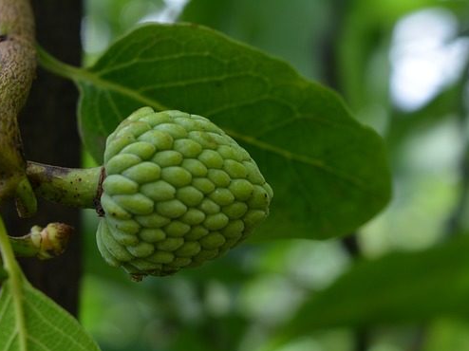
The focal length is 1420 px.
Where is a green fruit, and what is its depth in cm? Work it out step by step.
Location: (176, 193)
Opposite edges: (96, 234), (248, 157)
Span in pixels = √((248 - 96)² + (234 - 157)²) = 170 px
Physical span ≈ 4.4 cm
Distance from the camera = focal length · physical span / span in pixels = 1420 · 4.4 / 170 = 36.8 cm
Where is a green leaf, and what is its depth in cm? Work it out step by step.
Location: (250, 113)
Opposite edges: (107, 50), (389, 195)
Span in pixels = √((389 - 107)² + (195 - 50)²) = 317 px
Physical span ≈ 10.5 cm
Distance from the camera = focal length · physical span / span in pixels = 1420 · 10.5 / 317 = 47.0 cm
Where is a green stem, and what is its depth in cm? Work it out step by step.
Location: (65, 184)
Opposite edges: (27, 175), (97, 191)
Span in pixels = √((97 - 27)² + (191 - 175)²) = 72 px
Physical span ≈ 1.8 cm
Distance from the camera = focal length · physical span / span in pixels = 1420 · 1.8 / 72 = 35.5 cm
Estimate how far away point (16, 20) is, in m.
0.420
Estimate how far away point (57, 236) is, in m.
0.353
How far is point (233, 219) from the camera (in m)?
0.371
